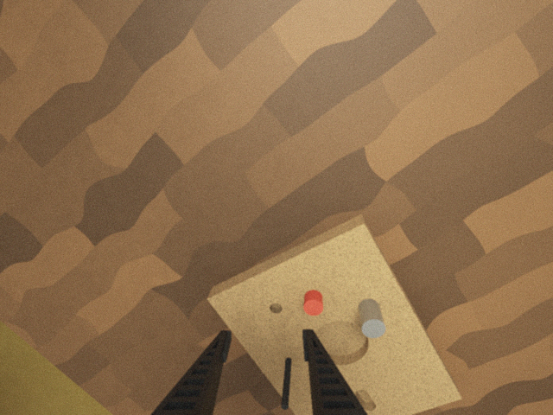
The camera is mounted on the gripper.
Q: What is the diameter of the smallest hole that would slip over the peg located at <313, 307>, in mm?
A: 13
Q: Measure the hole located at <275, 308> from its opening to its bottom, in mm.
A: 6
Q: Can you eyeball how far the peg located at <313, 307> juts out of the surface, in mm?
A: 11
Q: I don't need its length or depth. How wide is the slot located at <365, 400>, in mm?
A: 9
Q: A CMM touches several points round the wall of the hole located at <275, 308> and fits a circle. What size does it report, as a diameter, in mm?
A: 9
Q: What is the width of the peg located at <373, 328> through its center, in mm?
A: 15
